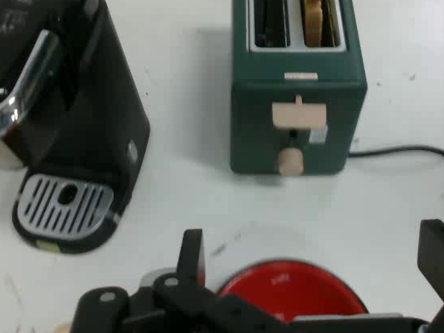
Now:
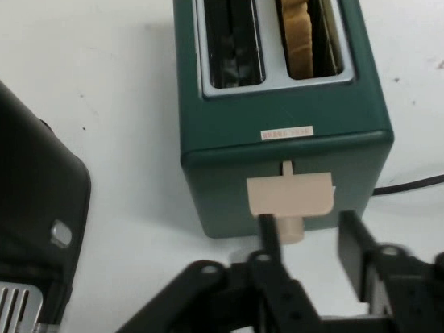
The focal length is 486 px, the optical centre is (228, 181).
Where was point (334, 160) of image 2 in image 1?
[329, 98]
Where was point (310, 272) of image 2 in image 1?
[304, 202]
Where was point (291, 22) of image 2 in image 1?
[310, 12]
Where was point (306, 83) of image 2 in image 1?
[315, 50]
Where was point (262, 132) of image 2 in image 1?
[285, 73]
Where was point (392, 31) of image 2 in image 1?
[379, 51]
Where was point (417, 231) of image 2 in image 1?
[383, 182]
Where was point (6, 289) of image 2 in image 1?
[86, 186]
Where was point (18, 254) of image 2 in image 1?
[103, 157]
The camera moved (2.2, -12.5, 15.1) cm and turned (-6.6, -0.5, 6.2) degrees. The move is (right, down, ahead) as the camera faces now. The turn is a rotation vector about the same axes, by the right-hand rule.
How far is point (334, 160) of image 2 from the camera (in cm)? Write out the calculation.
In image 1: (329, 98)
Lens distortion: small
Without the rotation = (329, 98) rotated by (6.6, 0.5, -6.2) degrees = (323, 28)
Shift in y = 28 - 160 = -132 px
Pixels from centre = 28 - 181 = -153 px
Depth = (focal length · move down - pixels from centre · move ahead) / shift = (486 · (-12.5) - (-153) · 15.1) / (-132) = (-6075 - (-2310.3)) / (-132) = -3764.7 / (-132) = 28.5 cm
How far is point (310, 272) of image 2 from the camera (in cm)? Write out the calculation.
In image 1: (304, 202)
Lens distortion: small
Without the rotation = (304, 202) rotated by (6.6, 0.5, -6.2) degrees = (307, 137)
Shift in y = 137 - 272 = -135 px
Pixels from centre = 137 - 181 = -44 px
Depth = (focal length · move down - pixels from centre · move ahead) / shift = (486 · (-12.5) - (-44) · 15.1) / (-135) = (-6075 - (-664.4)) / (-135) = -5410.6 / (-135) = 40.1 cm
